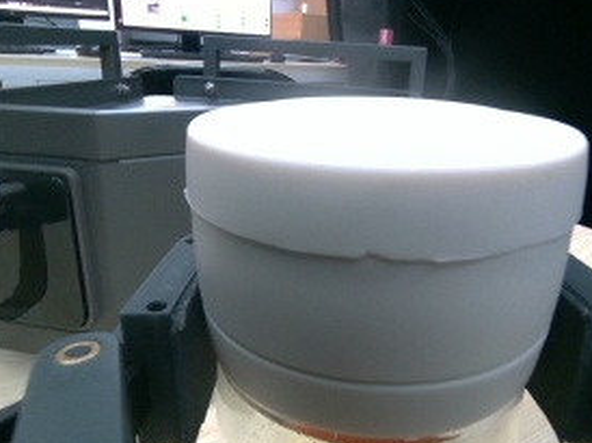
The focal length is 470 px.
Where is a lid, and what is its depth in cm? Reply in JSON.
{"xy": [389, 178], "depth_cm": 5.2}
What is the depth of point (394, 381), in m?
0.062
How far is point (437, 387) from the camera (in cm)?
6.3
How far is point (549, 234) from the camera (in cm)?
6.0
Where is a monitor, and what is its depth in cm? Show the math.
Location: (186, 3)
Opposite edges: (115, 10), (268, 10)
Apparent size = 268 - 115 = 153 px
Physical size ~ 58.9 cm
Depth = focal length * physical size / apparent size = 470 * 58.9 / 153 = 180.9 cm
